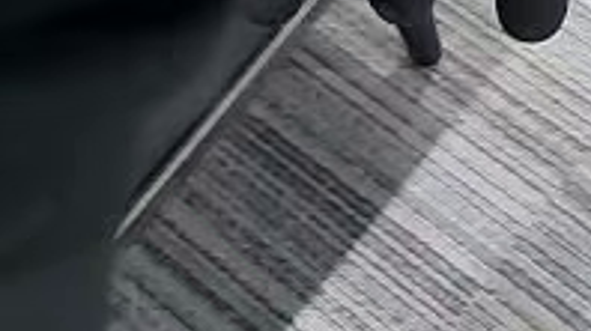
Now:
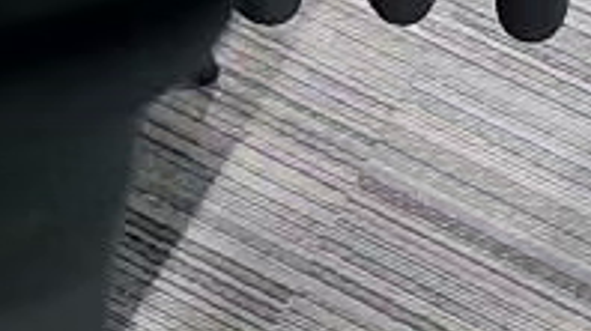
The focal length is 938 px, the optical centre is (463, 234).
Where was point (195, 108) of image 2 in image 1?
[411, 88]
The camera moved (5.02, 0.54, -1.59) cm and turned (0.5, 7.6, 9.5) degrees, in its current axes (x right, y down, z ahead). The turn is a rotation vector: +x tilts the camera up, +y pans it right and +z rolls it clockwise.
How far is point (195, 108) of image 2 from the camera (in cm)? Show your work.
In image 1: (411, 88)
Lens distortion: small
With the camera's turn undone = (411, 88) rotated by (-0.5, -7.6, -9.5) degrees = (262, 115)
Shift in x = 262 − 195 = 67 px
Pixels from centre = 262 − 463 = -201 px
Depth = (focal length × move right − pixels from centre × move ahead) / shift = (938 × 5.02 − (-201) × (-1.59)) / 67 = (4708.76 − 319.59) / 67 = 4389.17 / 67 = 65.5 cm
